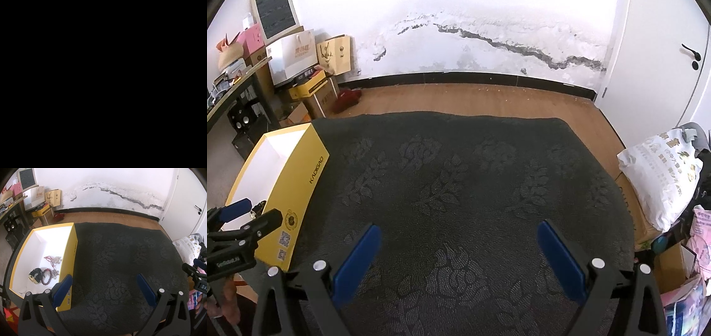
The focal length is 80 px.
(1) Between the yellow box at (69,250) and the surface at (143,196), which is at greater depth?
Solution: The surface at (143,196).
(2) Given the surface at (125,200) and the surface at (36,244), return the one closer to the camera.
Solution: The surface at (36,244).
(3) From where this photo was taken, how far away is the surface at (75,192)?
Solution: 111.7 centimetres.
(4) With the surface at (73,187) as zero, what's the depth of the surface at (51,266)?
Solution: -74.3 centimetres.
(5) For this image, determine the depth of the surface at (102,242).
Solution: 38.3 centimetres.
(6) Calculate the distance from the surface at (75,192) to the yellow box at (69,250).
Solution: 146.4 centimetres.
